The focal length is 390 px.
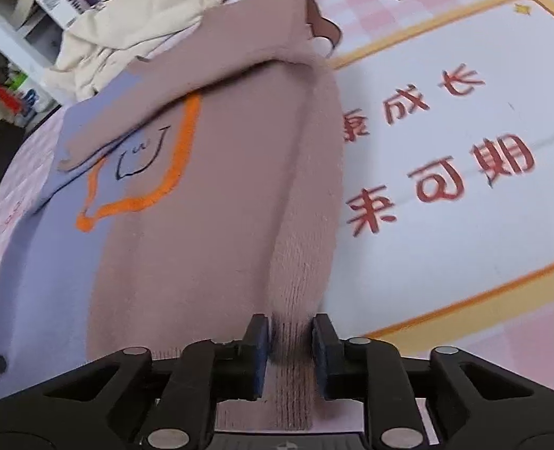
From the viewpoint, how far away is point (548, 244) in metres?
0.136

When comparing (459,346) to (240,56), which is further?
(240,56)

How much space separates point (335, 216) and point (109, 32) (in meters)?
0.524

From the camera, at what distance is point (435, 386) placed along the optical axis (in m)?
0.080

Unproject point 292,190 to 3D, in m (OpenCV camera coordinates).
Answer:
(0.007, -0.016, 0.184)

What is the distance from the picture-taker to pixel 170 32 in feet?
1.624

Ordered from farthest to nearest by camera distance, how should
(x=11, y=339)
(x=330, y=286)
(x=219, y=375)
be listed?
(x=11, y=339), (x=330, y=286), (x=219, y=375)

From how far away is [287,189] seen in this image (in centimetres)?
19.7

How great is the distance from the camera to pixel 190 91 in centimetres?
33.3

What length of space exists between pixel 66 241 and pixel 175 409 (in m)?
0.312

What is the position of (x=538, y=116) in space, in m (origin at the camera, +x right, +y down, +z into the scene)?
(0.132, -0.055, 0.165)

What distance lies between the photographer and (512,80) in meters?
0.184

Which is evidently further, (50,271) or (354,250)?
(50,271)

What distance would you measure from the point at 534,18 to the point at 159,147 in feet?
0.994

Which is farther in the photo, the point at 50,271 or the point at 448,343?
the point at 50,271

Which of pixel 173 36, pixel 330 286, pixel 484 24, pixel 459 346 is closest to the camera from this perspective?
pixel 459 346

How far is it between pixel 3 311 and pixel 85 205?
140mm

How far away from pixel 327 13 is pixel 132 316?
0.959 feet

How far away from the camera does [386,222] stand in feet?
0.598

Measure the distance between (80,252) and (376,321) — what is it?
0.808 ft

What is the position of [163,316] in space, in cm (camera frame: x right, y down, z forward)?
(-5.8, 4.7, 19.5)

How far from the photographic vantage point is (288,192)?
0.640 feet

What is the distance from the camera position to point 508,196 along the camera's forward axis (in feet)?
0.510
